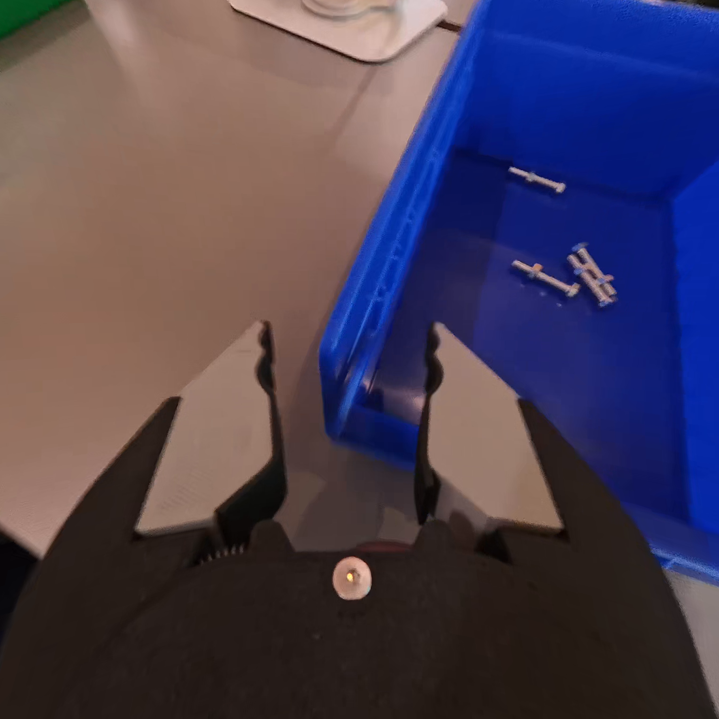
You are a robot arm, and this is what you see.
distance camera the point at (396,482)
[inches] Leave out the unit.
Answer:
7.1
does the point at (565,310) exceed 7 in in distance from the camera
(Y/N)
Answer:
Y.
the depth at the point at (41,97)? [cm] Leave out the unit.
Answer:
29.4
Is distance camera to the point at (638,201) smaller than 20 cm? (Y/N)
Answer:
N.
